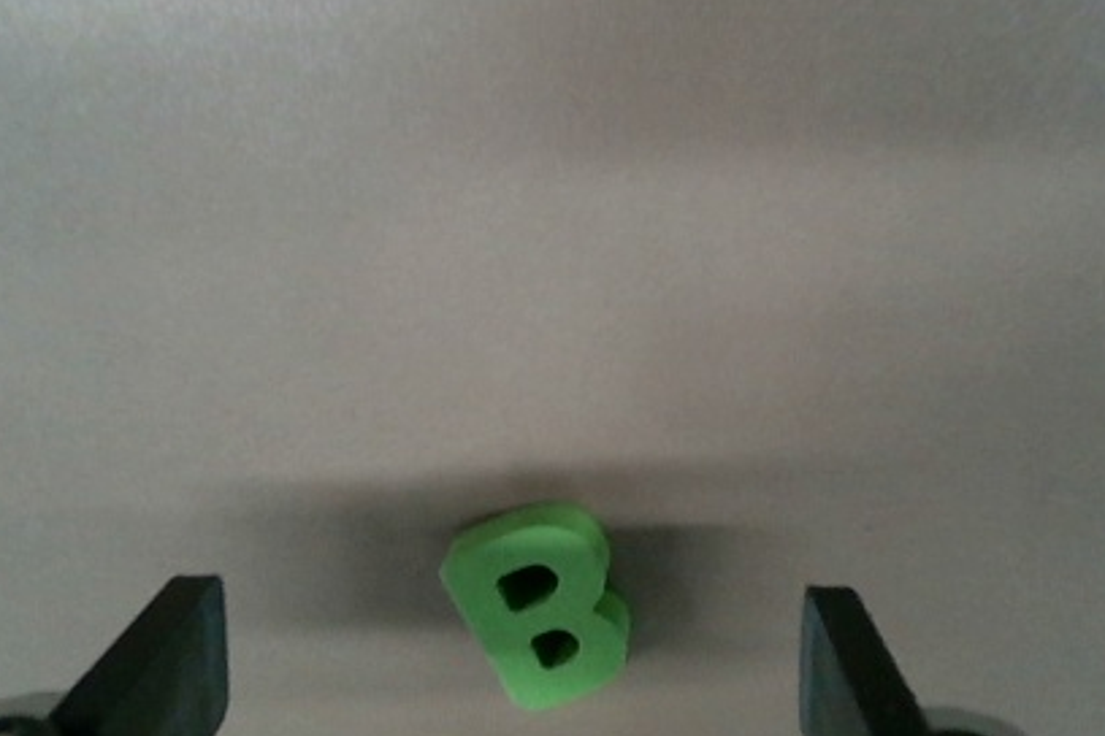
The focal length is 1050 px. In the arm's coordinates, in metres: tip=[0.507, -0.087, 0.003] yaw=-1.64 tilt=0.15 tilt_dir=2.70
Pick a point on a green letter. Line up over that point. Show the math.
Green letter: at (526, 572)
Where the gripper would land: (516, 627)
Gap right in the image ≈ 0.001 m
Gap up in the image ≈ 0.007 m
Image right, in the arm's axes = (cos(yaw), sin(yaw)) = (cos(-1.64), sin(-1.64)) = (-0.069, -0.998)
Image up, in the arm's axes = (-sin(yaw), cos(yaw)) = (0.998, -0.069)
Move = gap right · image right + gap up · image up = 0.001 · (-0.069, -0.998) + 0.007 · (0.998, -0.069) = (0.007, -0.001) m
Target = tip + move = (0.507, -0.087) + (0.007, -0.001) = (0.514, -0.088) m
Distance to move = √(0.007² + (-0.001)²) = 0.007 m
Lined up already (within 0.02 m)? 0.007 < 0.02, so yes
